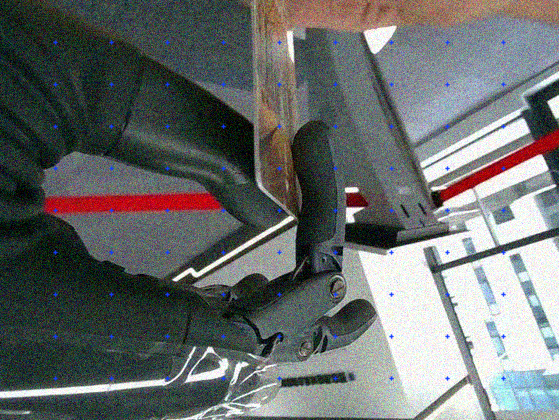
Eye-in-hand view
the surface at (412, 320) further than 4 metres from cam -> No
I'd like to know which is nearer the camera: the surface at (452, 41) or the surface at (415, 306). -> The surface at (452, 41)
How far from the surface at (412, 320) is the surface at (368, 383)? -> About 0.68 metres
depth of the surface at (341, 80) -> About 1.32 metres
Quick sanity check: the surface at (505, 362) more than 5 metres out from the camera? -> No
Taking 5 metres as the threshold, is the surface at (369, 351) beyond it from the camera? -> No
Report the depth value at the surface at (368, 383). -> About 3.11 metres
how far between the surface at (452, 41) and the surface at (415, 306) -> About 2.30 metres
